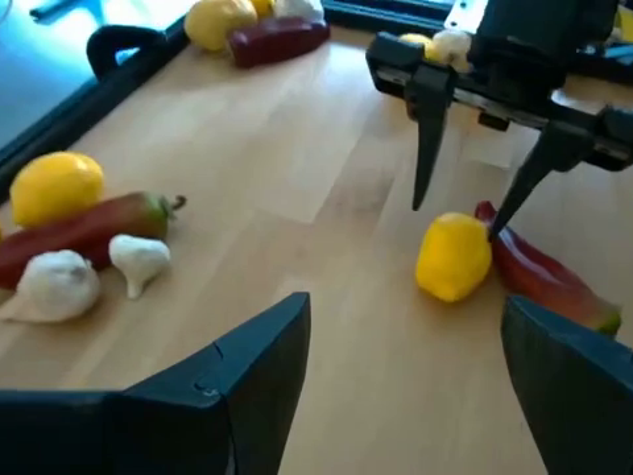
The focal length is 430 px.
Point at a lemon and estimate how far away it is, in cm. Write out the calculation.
Position in the image: (57, 185)
Endpoints: (45, 156), (64, 217)
Size in the image = √((64 - 45)² + (217 - 156)²) = 64 px
Physical size ≈ 4.7 cm
Distance = focal length × physical size / size in the image = 430 × 4.7 / 64 = 31.6 cm
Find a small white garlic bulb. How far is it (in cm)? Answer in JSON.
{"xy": [139, 255], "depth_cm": 28.0}
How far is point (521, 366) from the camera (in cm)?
9.4
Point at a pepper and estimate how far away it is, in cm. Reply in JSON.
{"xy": [136, 215], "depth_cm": 29.5}
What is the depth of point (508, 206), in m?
0.268
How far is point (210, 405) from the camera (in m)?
0.062
